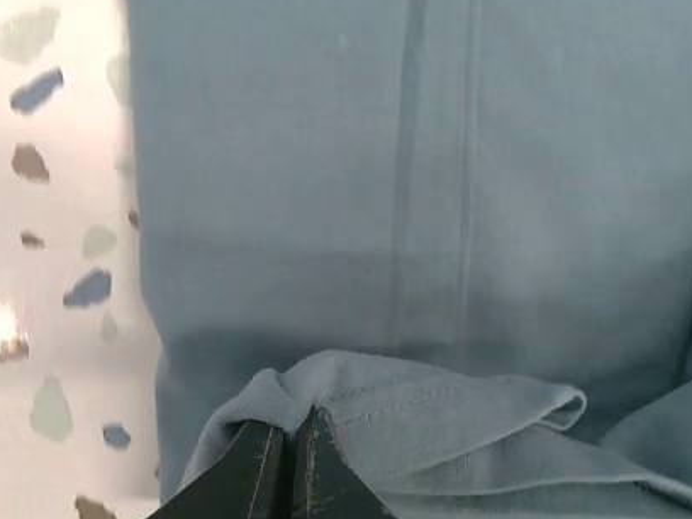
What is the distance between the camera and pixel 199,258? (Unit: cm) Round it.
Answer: 20 cm.
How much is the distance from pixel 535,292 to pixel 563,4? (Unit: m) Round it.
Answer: 0.10 m.
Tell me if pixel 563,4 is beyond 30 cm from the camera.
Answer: Nope.
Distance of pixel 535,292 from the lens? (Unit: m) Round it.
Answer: 0.24 m.
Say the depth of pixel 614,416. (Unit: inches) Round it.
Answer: 10 in.
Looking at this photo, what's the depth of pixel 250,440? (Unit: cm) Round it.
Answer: 11 cm.
